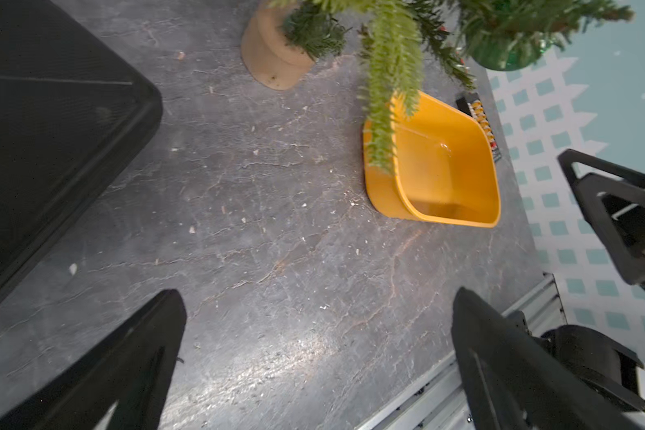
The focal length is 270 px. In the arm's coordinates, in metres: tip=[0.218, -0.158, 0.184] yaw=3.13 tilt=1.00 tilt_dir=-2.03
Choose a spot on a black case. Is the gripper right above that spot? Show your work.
Black case: at (24, 131)
Going straight down, the gripper lands at: (199, 314)
Offset right in the image ≈ -0.116 m
Offset up in the image ≈ 0.086 m
Image right, in the arm's axes = (cos(yaw), sin(yaw)) = (cos(3.13), sin(3.13)) = (-1.000, 0.012)
Image up, in the arm's axes = (-sin(yaw), cos(yaw)) = (-0.012, -1.000)
Move = offset right · image right + offset up · image up = -0.116 · (-1.000, 0.012) + 0.086 · (-0.012, -1.000) = (0.115, -0.087) m
Target = tip + move = (0.218, -0.158) + (0.115, -0.087) = (0.333, -0.245) m
Length of the move = √(0.115² + (-0.087)²) = 0.144 m
Lined up (within 0.02 m)? 0.144 ≥ 0.02, so no
